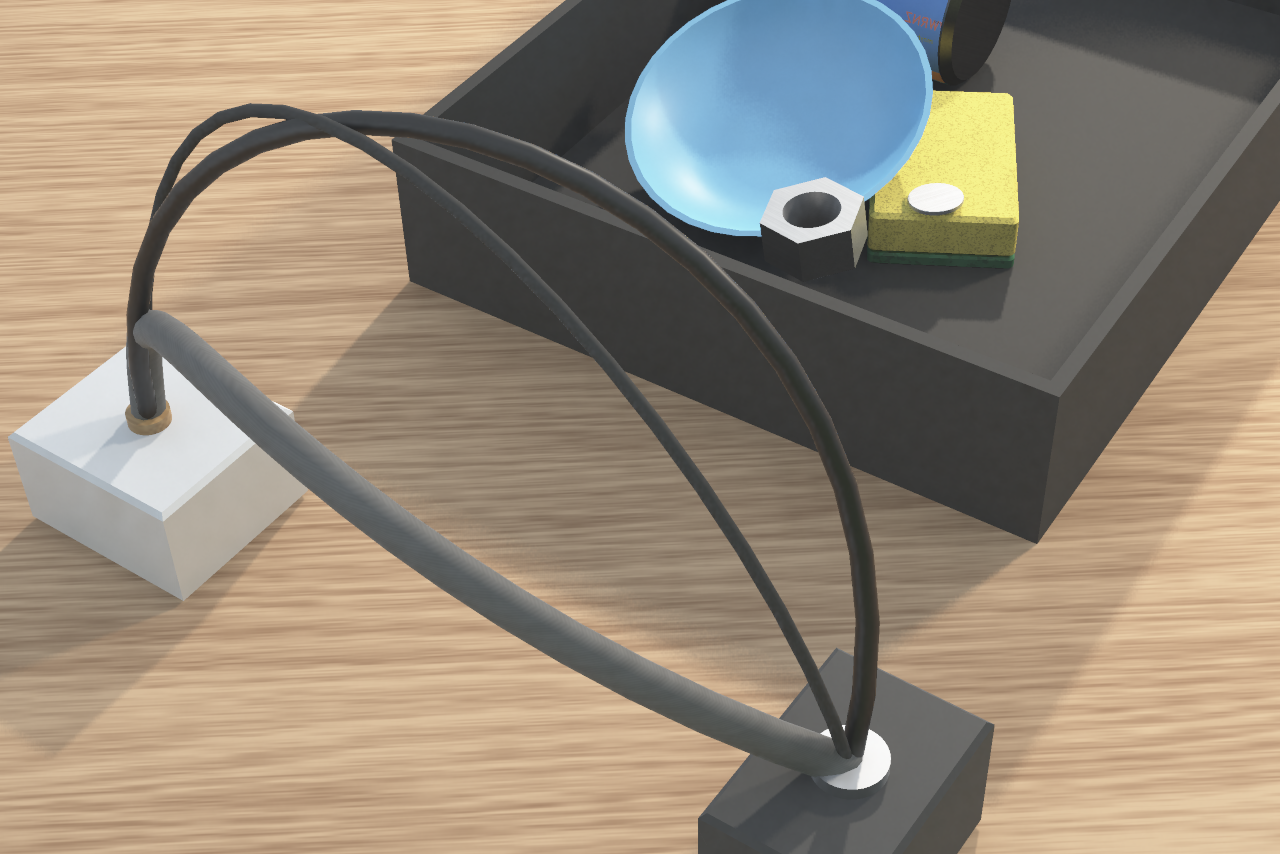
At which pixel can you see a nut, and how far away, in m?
(814,229), 0.843 m

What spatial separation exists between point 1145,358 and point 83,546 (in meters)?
0.421

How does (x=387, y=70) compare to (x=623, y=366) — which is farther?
(x=387, y=70)

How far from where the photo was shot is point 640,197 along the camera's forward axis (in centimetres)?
94.4

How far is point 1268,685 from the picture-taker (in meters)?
0.732

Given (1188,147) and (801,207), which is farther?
(1188,147)

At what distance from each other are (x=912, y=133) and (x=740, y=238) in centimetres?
8.8

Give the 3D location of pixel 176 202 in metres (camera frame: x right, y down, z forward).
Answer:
(-0.146, -0.071, 0.655)

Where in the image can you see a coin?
[935, 199]

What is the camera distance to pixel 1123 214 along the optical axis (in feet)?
3.039

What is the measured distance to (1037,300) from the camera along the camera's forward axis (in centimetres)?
88.4

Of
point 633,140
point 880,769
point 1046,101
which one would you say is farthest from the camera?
point 1046,101

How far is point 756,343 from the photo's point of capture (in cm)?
58.9

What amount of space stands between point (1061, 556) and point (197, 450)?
324 millimetres

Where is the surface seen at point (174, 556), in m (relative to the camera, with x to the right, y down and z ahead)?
(-0.169, 0.047, 0.756)

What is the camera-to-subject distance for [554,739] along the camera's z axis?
2.370 feet

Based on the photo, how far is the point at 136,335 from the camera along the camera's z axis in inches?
28.35

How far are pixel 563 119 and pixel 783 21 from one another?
11.1 cm

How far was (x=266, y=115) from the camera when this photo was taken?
62.3 centimetres
